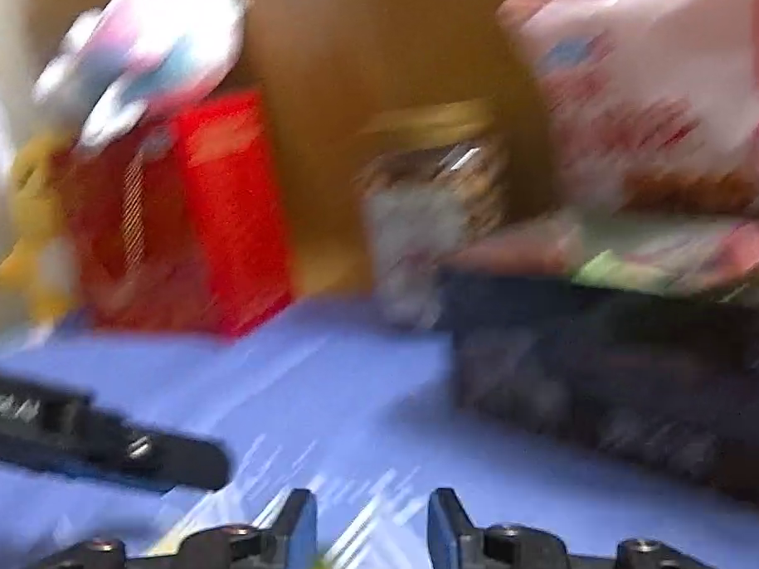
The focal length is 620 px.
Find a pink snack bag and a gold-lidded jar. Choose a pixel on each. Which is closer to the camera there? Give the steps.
Pink snack bag: pixel (691, 91), depth ≈ 29.7 cm
Gold-lidded jar: pixel (433, 189), depth ≈ 39.2 cm
Compare the depths: 29.7 < 39.2
Closer: pink snack bag
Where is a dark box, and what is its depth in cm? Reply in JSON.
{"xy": [727, 391], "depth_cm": 19.1}
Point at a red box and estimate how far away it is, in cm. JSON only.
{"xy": [175, 219], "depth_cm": 47.0}
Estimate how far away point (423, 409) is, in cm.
32.9
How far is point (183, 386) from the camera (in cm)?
40.8
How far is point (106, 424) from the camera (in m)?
0.18
